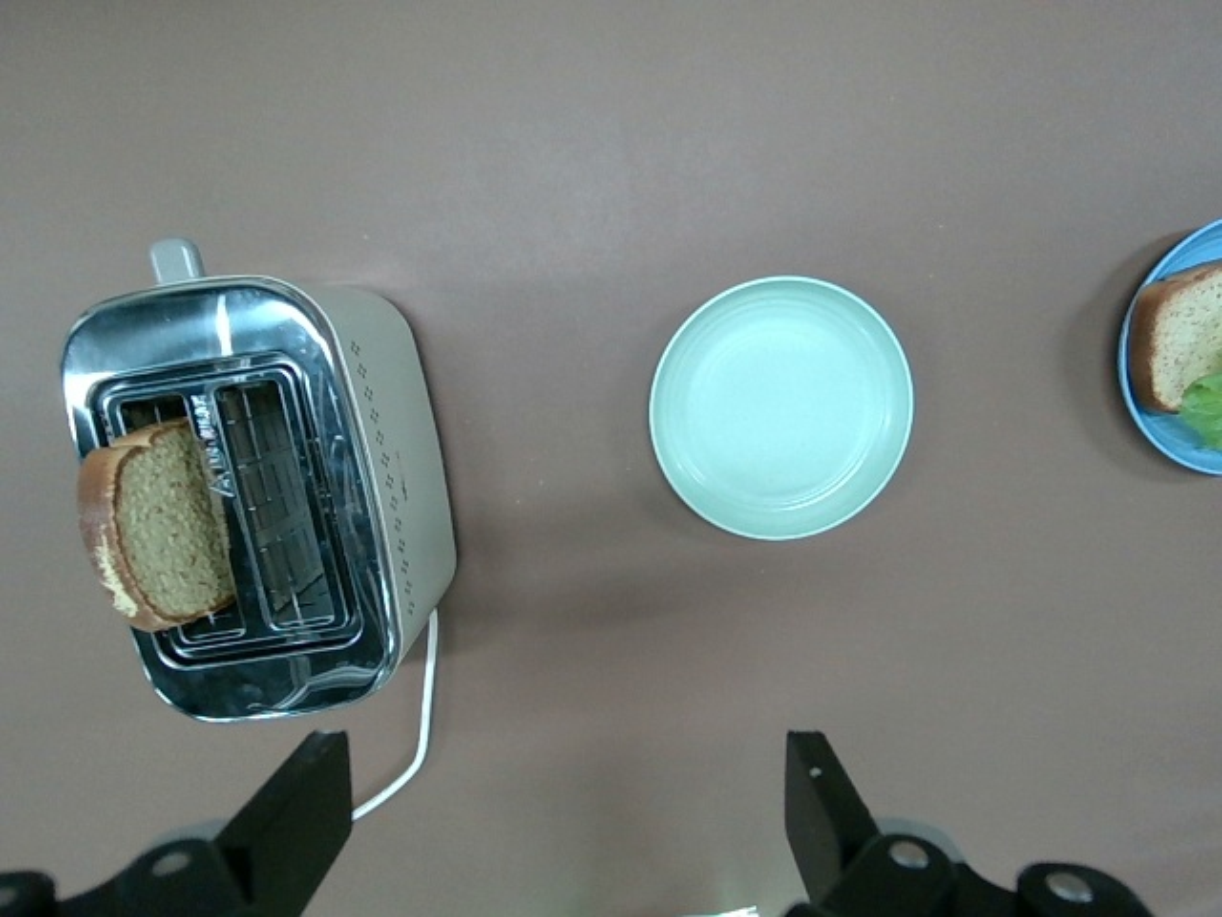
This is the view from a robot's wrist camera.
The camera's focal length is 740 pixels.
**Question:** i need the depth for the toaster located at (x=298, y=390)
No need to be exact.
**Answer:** Depth: 39 cm.

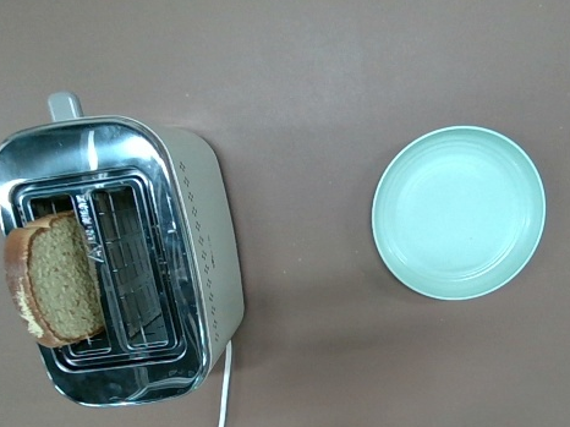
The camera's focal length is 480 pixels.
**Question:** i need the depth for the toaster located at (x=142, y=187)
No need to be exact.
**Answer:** Depth: 38 cm.

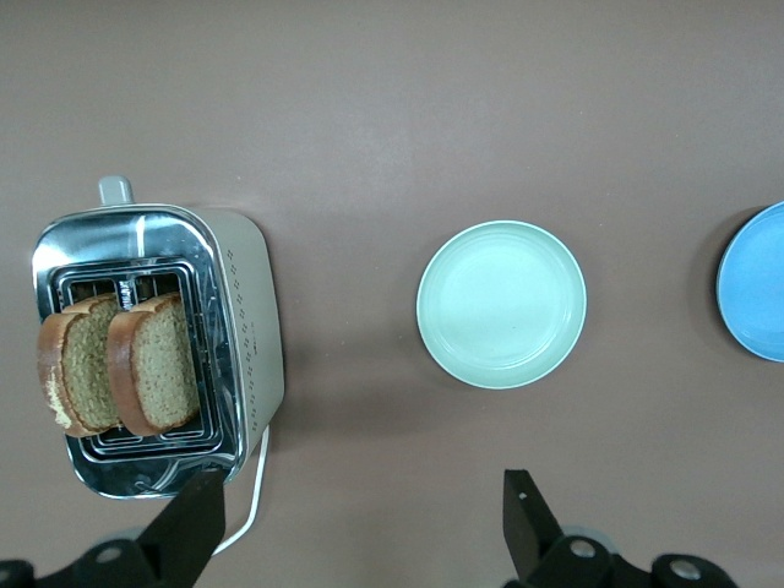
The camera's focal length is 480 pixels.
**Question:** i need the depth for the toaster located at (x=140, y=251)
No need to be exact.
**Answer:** Depth: 37 cm.

